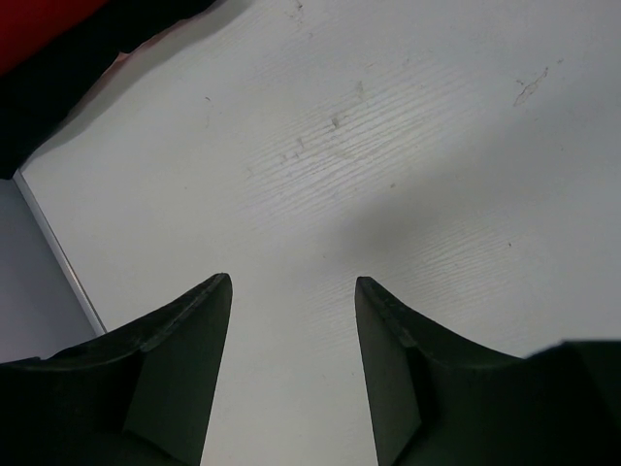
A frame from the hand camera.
- closer to camera: point (168, 427) or point (504, 58)? Answer in a sentence.
- I'd say point (168, 427).
- From this vantage point, how far off is point (266, 165)? I need it in mm. Tell me briefly.
- About 296 mm.
- Compute the norm of the vector from point (168, 427) to point (480, 77). I need it in mm. Answer in a sentence.
- I'd say 271 mm.
- Please estimate how far point (504, 58) lies from point (266, 165). I need it in mm. Answer in a sentence.
- It's about 180 mm.
- Measure how far point (506, 193) and point (305, 204) are from each other. I need it in mm. Tell me briefly.
- ~145 mm
